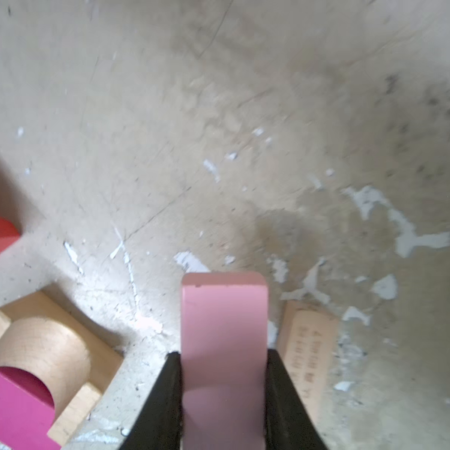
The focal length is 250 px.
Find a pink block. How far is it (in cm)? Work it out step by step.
Pixel: (224, 306)
Endpoints: (181, 360), (266, 361)
Apparent size = √((266 - 181)² + (361 - 360)²) = 85 px
Actual size ≈ 2.8 cm
Distance = focal length · actual size / apparent size = 250 · 2.8 / 85 = 8.2 cm
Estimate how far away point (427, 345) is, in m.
0.15
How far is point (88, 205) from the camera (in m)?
0.14
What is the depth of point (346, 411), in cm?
14.9
